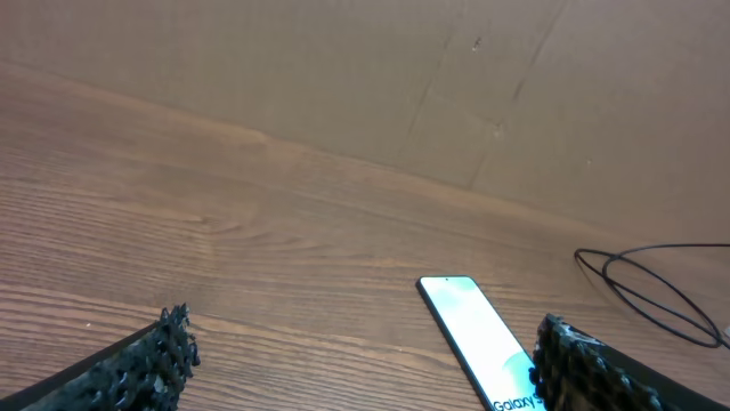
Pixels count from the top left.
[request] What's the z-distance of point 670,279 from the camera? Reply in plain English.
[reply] From where the picture was taken, point 670,279 is about 0.635 m away.
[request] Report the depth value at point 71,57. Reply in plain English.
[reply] Looking through the camera, point 71,57 is about 0.531 m away.
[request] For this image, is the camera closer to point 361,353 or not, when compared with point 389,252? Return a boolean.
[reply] true
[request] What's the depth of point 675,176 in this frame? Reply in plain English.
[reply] Along the camera's viewing axis, point 675,176 is 0.706 m out.
